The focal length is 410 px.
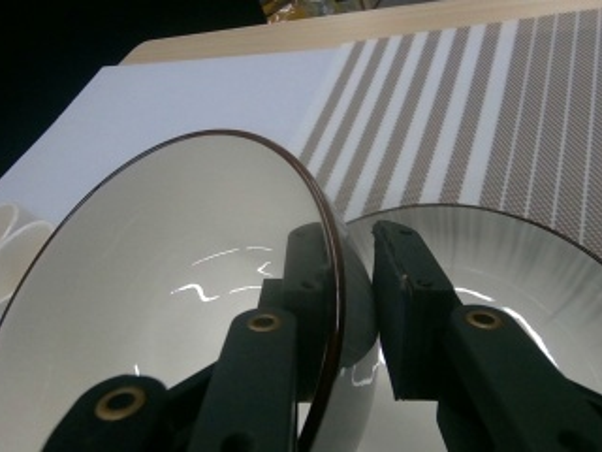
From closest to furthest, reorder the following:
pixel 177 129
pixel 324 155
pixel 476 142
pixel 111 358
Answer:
pixel 111 358, pixel 476 142, pixel 324 155, pixel 177 129

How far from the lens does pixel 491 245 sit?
0.623 ft

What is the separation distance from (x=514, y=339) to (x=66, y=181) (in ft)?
1.60

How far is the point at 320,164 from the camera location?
0.985 feet

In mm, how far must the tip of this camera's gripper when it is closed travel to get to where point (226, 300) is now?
91

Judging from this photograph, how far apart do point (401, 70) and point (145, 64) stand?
1.231ft

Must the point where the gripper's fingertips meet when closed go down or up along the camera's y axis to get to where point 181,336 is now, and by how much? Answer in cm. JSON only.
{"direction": "down", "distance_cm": 4.3}

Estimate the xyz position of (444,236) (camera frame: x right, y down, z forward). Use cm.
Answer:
(7.2, 0.5, 20.2)

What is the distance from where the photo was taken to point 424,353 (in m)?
0.08

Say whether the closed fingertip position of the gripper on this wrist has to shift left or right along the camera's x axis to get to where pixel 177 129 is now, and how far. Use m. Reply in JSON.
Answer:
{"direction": "left", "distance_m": 0.136}

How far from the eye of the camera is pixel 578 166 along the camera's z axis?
0.708 feet

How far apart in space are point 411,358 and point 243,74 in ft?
1.32

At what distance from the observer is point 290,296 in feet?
0.25

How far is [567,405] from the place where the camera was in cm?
5.1

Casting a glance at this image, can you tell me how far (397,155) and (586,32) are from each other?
0.15 m

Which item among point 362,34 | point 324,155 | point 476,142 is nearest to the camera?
point 476,142

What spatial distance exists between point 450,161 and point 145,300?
19.2 centimetres

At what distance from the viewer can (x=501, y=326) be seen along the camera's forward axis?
67mm

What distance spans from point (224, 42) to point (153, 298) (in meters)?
0.41

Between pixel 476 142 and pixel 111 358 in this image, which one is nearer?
pixel 111 358

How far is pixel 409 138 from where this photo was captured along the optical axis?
0.915 feet

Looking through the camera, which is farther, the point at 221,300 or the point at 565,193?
the point at 565,193

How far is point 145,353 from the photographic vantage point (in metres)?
0.18

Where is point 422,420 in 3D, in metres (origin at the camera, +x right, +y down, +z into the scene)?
(0.054, 0.086, 0.178)

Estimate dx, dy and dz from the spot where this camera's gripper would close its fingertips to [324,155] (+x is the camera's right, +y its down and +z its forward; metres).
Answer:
(0.006, -0.059, 0.193)

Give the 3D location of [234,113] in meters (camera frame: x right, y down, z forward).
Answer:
(-0.063, -0.106, 0.390)

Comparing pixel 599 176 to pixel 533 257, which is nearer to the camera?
pixel 533 257
